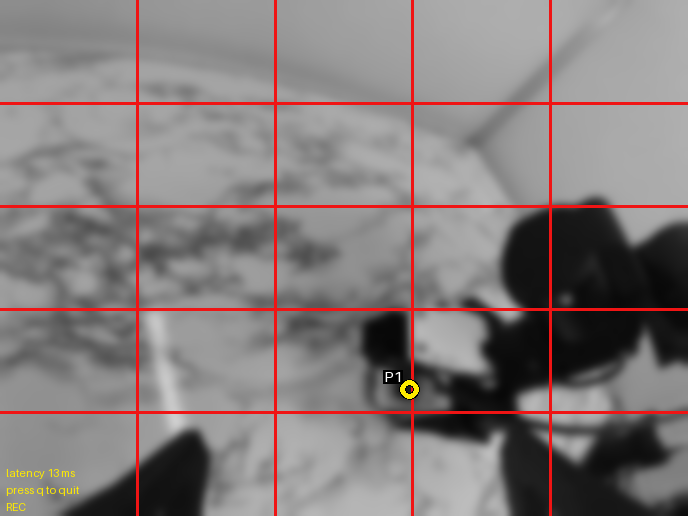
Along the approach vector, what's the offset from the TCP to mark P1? Around 17.4 centimetres.
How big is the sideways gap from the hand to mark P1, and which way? 5.0 centimetres right.
